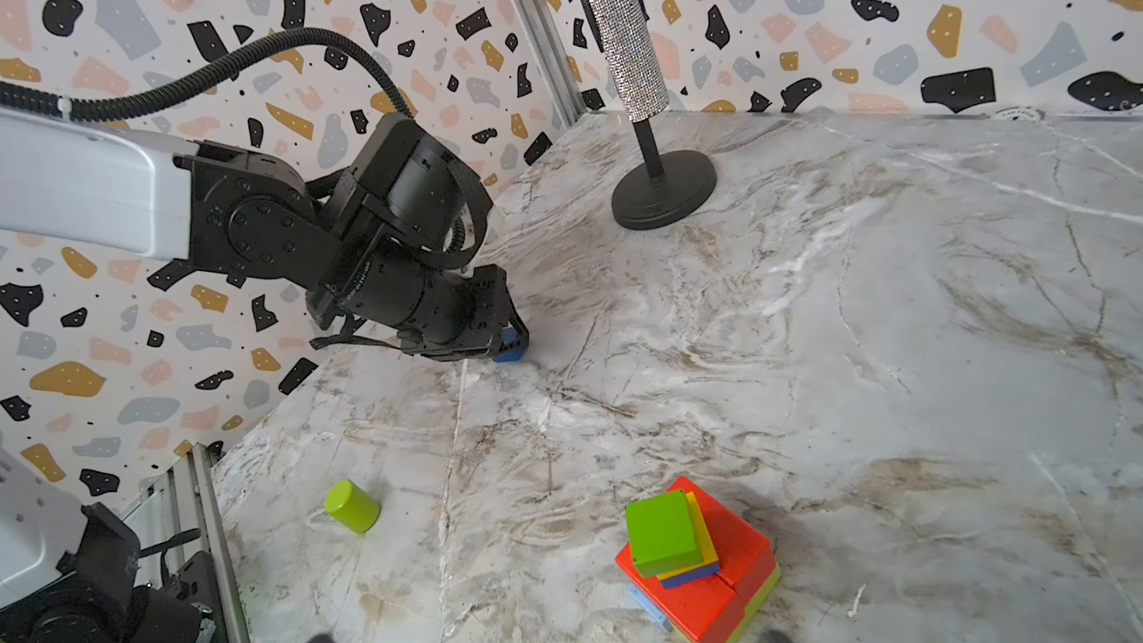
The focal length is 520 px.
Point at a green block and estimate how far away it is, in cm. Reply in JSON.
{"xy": [659, 520], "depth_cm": 24.2}
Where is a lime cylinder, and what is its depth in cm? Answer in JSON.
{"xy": [351, 504], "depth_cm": 43.6}
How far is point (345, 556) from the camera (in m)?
0.445
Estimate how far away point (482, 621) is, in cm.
35.1
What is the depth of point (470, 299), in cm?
42.6
